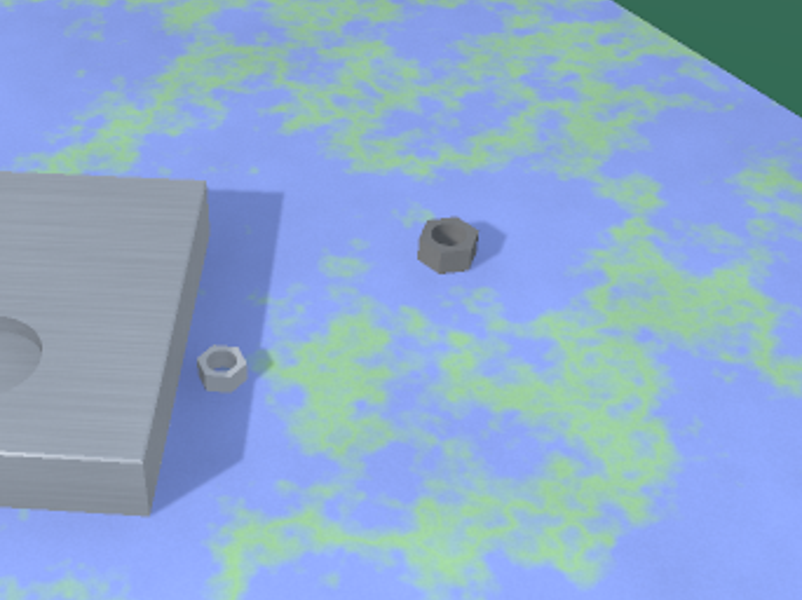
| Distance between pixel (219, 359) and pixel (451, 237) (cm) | 6.9 cm |
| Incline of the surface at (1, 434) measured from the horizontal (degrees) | 0 degrees |
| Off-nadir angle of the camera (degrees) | 49 degrees |
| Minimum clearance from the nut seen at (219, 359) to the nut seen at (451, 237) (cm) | 5.5 cm |
